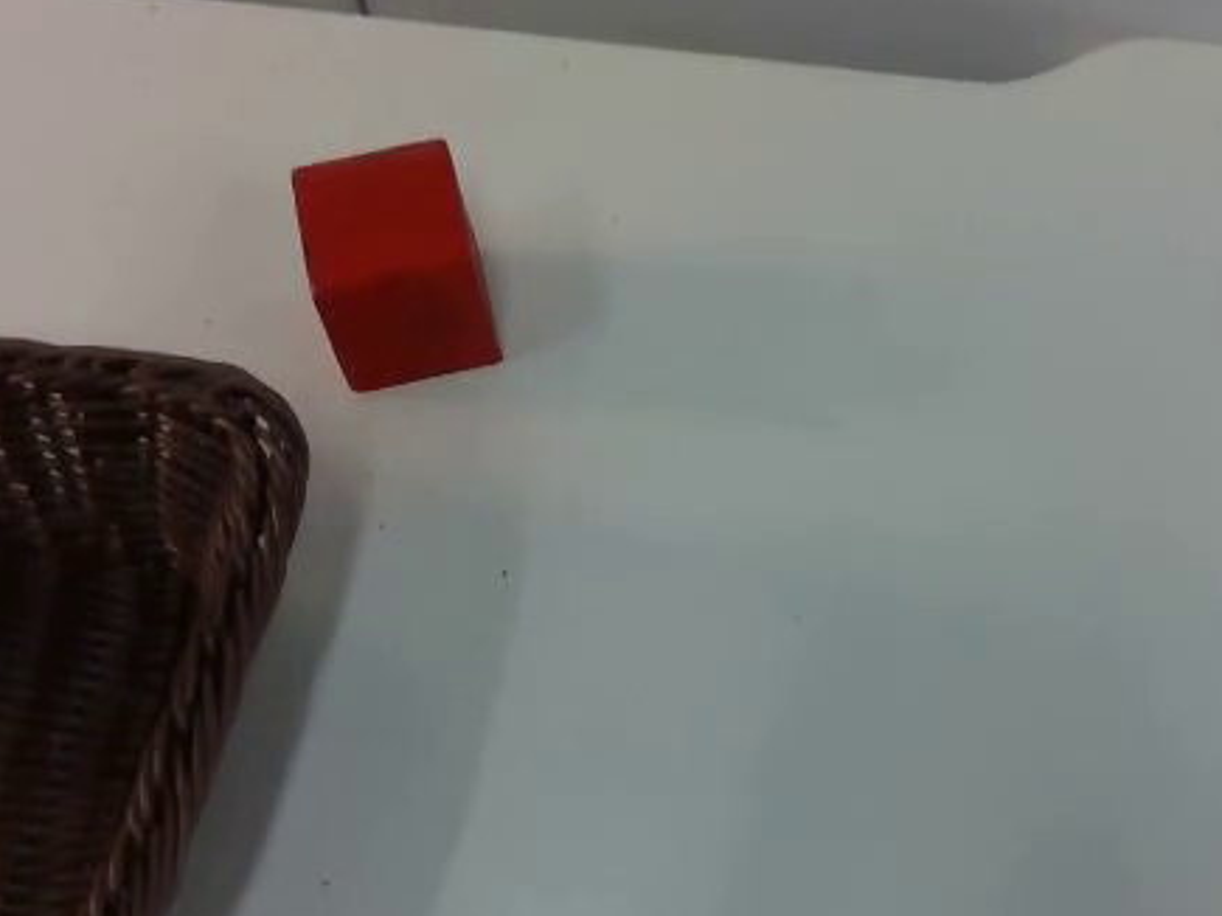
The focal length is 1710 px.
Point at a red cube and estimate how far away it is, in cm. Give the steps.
Pixel: (394, 262)
Endpoints: (369, 151), (418, 376)
Size in the image = √((418 - 369)² + (376 - 151)²) = 230 px
Actual size ≈ 6.8 cm
Distance from the camera = focal length · actual size / size in the image = 1710 · 6.8 / 230 = 50.6 cm
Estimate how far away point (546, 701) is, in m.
0.491
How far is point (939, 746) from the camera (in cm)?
47.9
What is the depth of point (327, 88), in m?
0.607
